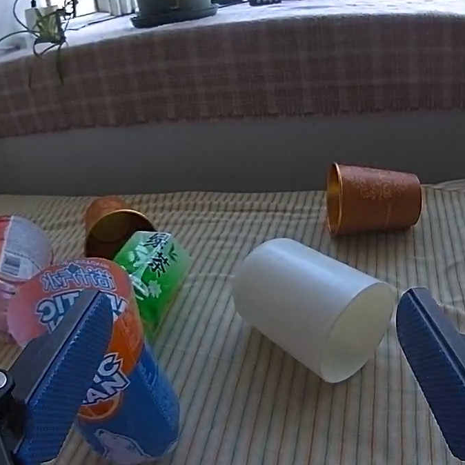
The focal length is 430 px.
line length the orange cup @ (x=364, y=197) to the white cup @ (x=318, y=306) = 6.4 in
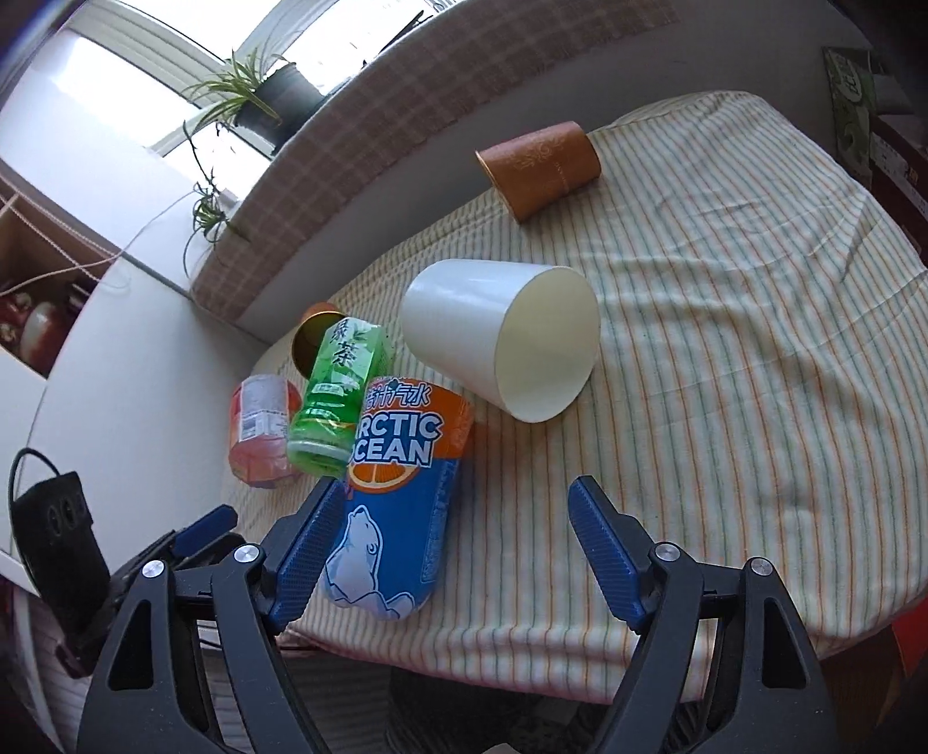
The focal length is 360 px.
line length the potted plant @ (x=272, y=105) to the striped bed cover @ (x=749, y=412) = 25.9 in
